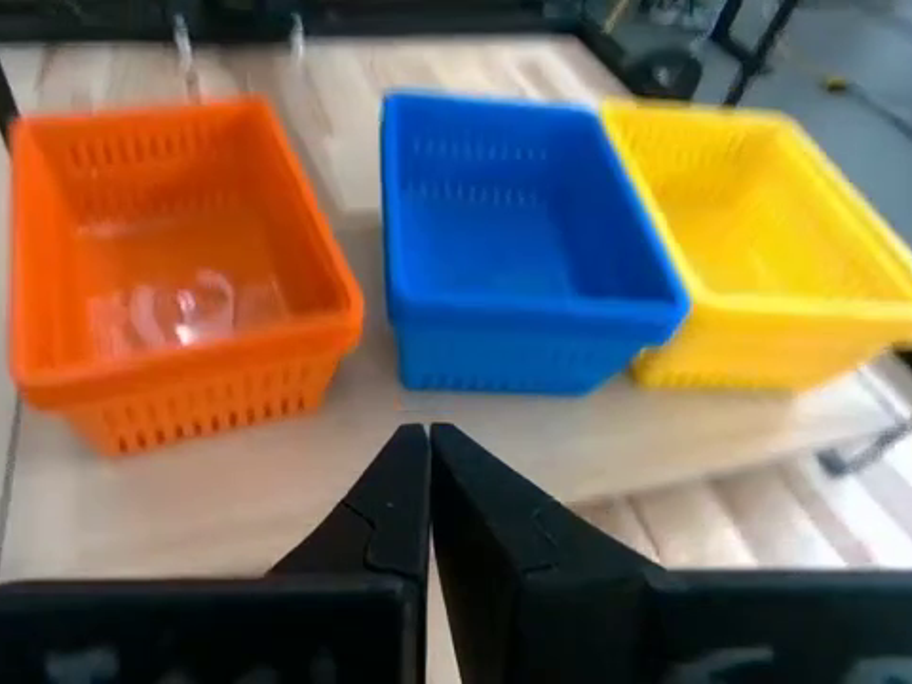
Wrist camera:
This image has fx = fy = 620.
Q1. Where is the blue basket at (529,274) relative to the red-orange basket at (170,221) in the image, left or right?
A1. right

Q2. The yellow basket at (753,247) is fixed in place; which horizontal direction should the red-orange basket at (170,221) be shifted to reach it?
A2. right

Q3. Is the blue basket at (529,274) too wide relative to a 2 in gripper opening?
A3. Yes

